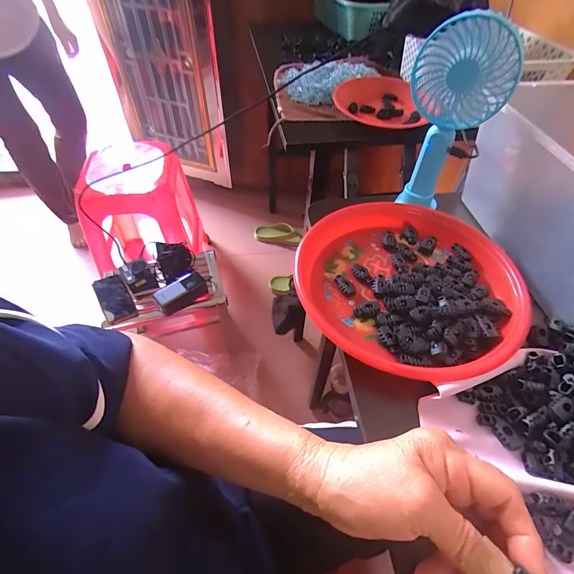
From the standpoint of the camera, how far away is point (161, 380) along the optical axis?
29.5cm

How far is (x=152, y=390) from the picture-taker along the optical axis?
291mm

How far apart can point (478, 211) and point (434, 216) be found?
0.100 metres

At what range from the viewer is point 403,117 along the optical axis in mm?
647

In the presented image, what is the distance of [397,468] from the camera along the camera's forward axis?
206 mm

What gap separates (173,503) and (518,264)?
1.399 ft

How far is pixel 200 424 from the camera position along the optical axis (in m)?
0.272

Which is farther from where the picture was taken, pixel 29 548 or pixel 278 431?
pixel 278 431

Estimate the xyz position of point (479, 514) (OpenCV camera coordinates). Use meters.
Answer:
(0.122, 0.145, 0.218)

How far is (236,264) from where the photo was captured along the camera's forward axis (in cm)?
151.0

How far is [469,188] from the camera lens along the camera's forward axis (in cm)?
47.7

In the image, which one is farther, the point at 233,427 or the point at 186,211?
the point at 186,211

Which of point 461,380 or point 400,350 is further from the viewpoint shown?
point 400,350

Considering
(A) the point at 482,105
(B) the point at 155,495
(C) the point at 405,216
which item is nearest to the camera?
(B) the point at 155,495

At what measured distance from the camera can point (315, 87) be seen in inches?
28.15

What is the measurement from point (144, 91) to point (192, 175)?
0.414 meters

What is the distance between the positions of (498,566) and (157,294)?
0.829 meters

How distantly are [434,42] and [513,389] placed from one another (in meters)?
0.338

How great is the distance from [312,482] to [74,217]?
166.1 cm

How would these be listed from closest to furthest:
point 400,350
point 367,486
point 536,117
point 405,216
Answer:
point 367,486 → point 400,350 → point 405,216 → point 536,117

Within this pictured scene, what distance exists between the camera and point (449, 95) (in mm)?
365

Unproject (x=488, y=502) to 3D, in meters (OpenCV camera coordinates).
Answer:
(0.120, 0.128, 0.204)

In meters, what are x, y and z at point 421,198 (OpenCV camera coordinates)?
(0.178, -0.117, 0.454)
